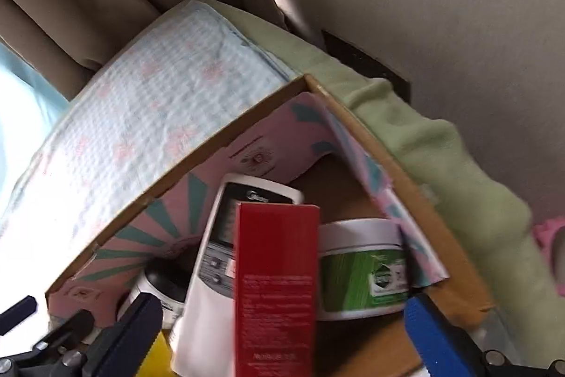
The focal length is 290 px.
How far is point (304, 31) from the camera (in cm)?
63.5
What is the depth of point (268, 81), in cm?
29.6
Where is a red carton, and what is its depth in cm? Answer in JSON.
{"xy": [277, 297], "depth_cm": 13.8}
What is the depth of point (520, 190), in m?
0.330
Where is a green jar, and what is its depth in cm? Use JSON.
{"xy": [363, 272], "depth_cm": 15.3}
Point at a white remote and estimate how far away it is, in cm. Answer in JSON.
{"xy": [212, 283], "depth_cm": 18.5}
